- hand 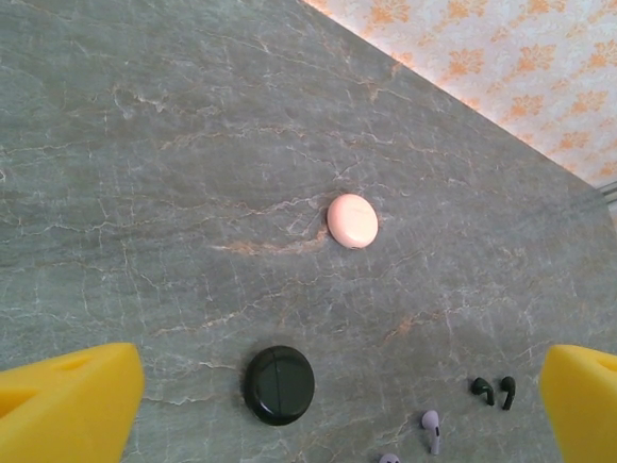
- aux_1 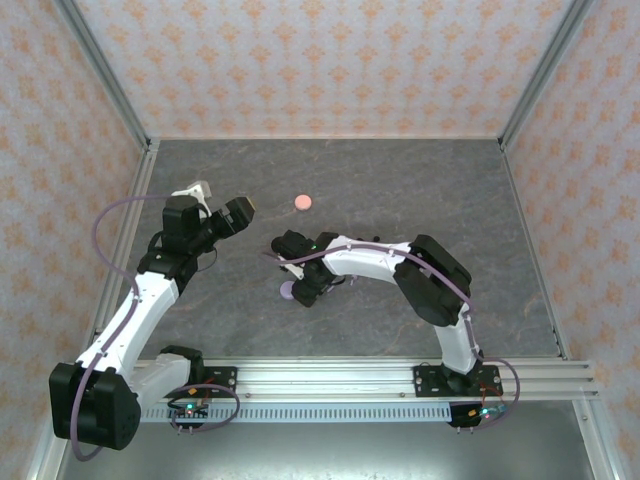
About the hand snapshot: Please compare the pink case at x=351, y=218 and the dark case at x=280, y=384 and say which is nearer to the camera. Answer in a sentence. Between the pink case at x=351, y=218 and the dark case at x=280, y=384, the lens is nearest to the dark case.
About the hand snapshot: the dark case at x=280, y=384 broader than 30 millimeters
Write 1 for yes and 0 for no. 1
